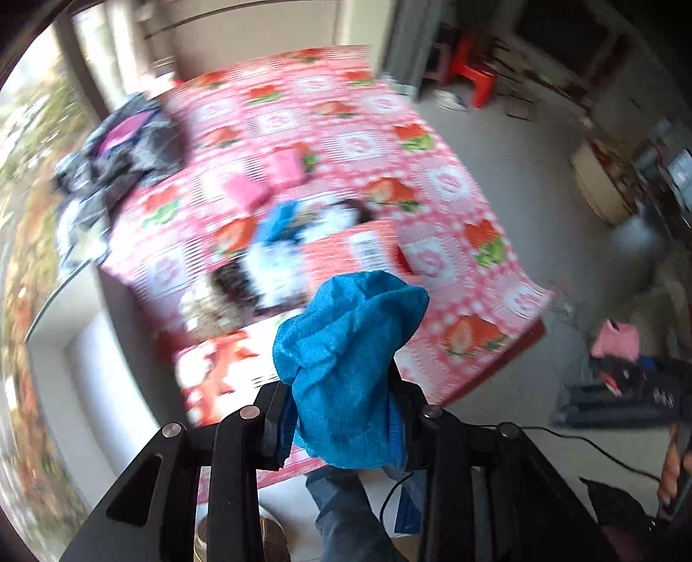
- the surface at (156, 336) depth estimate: 30.2 cm.
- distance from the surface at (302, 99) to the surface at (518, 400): 126.7 cm.
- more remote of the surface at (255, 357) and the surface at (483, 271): The surface at (483, 271).
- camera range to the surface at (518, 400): 86.5 cm.
